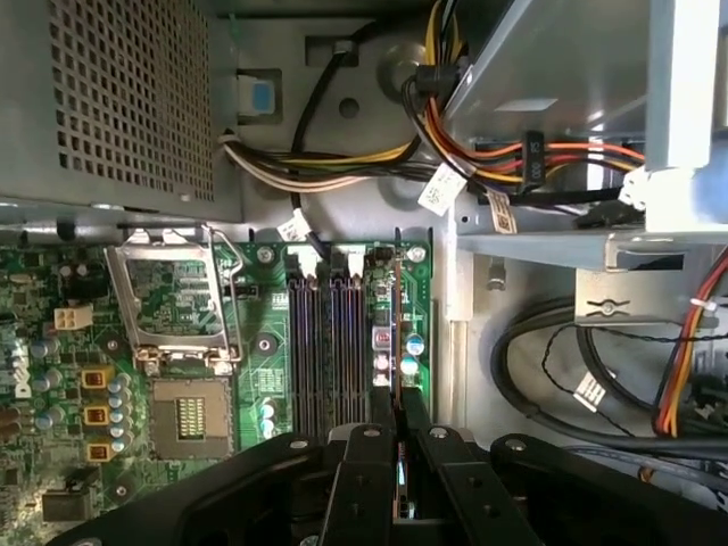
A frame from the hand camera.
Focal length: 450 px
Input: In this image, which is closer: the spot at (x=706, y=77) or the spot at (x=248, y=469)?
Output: the spot at (x=706, y=77)
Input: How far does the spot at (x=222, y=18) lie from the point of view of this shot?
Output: approx. 0.203 m
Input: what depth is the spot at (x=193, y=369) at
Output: approx. 0.218 m
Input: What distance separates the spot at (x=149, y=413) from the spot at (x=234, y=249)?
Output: approx. 0.099 m
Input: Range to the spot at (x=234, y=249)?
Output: approx. 0.188 m
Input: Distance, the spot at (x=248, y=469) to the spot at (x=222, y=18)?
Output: approx. 0.196 m
